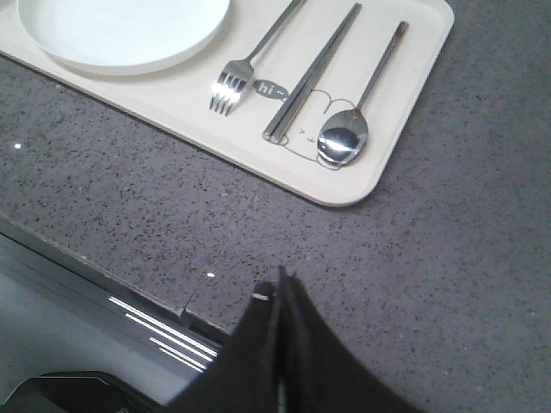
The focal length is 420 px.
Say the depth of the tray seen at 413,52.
390 mm

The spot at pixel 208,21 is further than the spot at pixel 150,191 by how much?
76 mm

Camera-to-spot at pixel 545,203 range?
319 mm

